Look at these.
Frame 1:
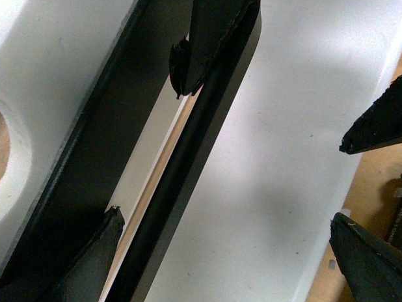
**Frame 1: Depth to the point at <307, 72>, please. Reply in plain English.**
Somewhere near 23.3 centimeters.

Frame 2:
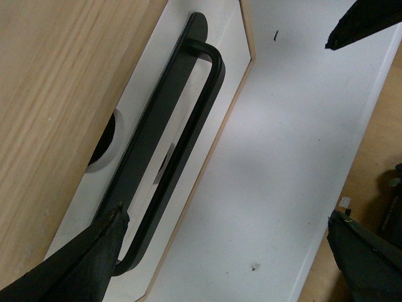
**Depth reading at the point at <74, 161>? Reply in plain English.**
Around 12.6 centimeters.

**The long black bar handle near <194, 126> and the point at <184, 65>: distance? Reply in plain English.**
Approximately 4.5 centimeters.

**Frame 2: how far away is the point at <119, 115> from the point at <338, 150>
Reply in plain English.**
It's about 24.7 centimeters.

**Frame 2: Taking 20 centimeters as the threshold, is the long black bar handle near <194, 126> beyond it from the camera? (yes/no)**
No

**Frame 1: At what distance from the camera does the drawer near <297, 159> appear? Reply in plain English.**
22.0 centimeters or so.

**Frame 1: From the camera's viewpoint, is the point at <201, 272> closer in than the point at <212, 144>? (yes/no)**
No

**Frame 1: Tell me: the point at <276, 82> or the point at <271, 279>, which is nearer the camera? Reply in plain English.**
The closer one is the point at <271, 279>.

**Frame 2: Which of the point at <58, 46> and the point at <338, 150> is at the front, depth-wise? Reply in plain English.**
The point at <58, 46>, it seems.

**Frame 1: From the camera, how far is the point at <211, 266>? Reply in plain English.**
The depth is 22.3 centimeters.

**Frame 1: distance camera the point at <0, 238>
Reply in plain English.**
6.5 centimeters, roughly.

